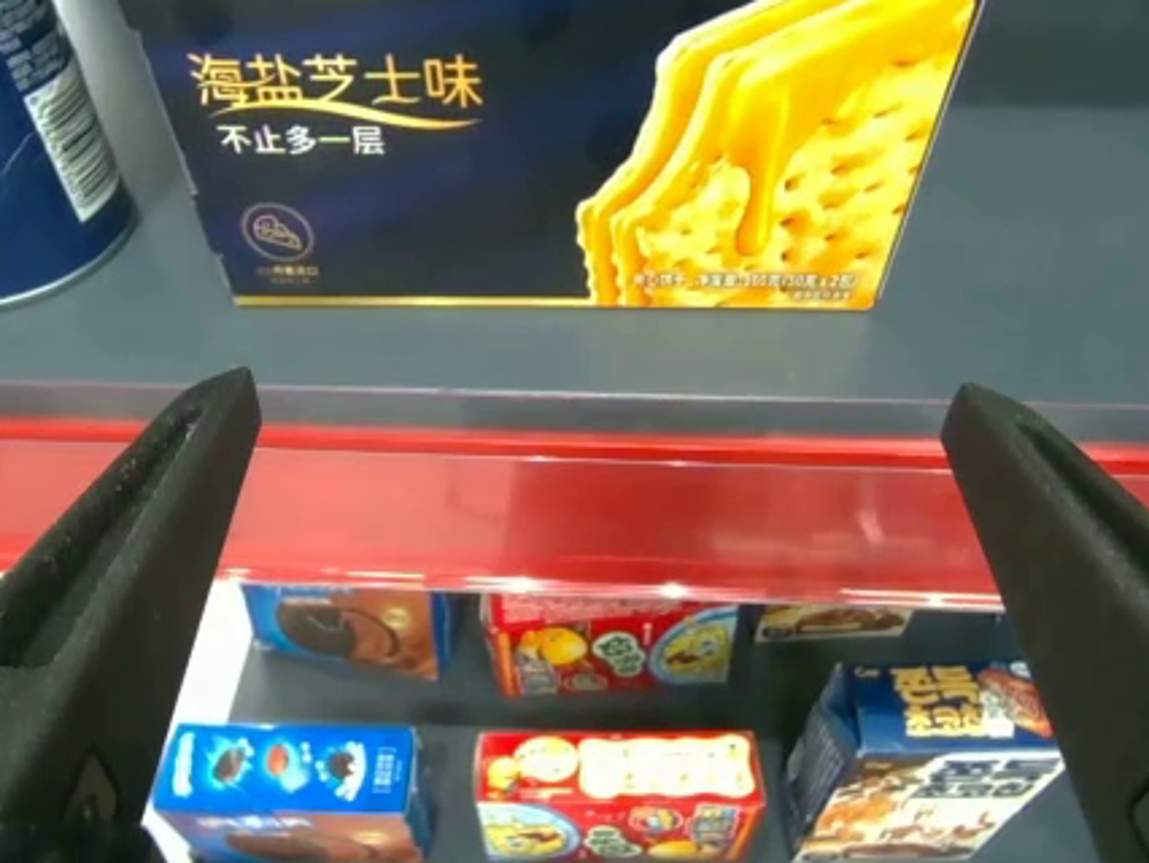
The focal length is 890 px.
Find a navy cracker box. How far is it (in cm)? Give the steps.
Position in the image: (505, 133)
Opposite edges: (176, 136), (931, 136)
Size in the image = 931 − 176 = 755 px
Actual size ≈ 15.6 cm
Depth = focal length × actual size / size in the image = 890 × 15.6 / 755 = 18.4 cm
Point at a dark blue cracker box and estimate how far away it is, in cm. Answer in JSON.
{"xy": [276, 794], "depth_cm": 45.7}
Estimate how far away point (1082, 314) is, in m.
0.214
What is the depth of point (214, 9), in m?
0.161
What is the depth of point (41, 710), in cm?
7.3
